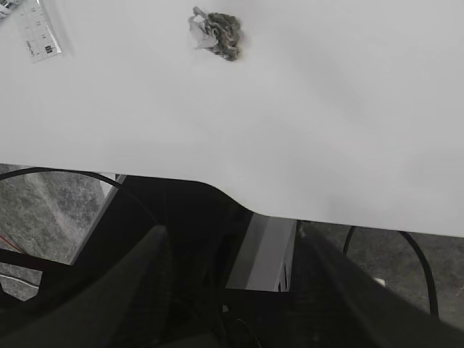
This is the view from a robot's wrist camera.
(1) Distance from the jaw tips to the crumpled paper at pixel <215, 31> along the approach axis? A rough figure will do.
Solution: 15 cm from the fingertips.
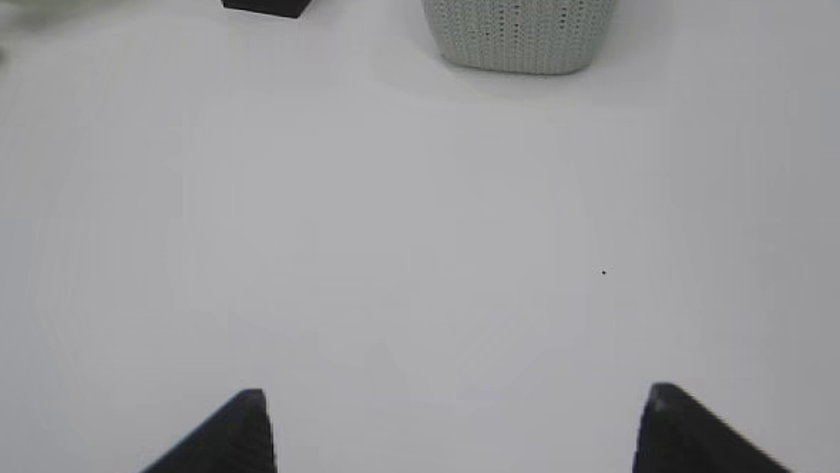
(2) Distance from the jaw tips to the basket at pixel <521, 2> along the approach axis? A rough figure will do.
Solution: 40 cm from the fingertips.
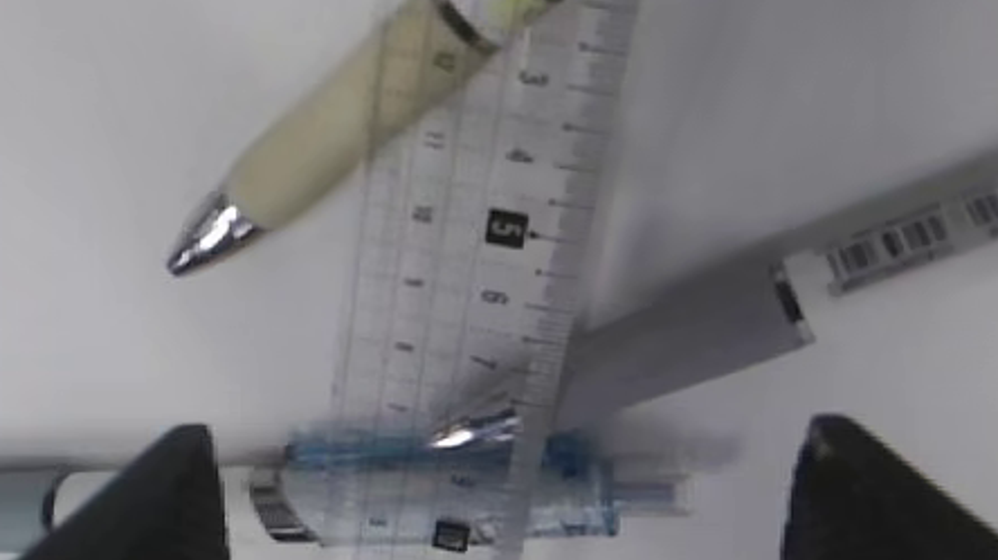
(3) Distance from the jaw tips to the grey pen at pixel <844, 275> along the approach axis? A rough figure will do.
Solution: 2 cm from the fingertips.
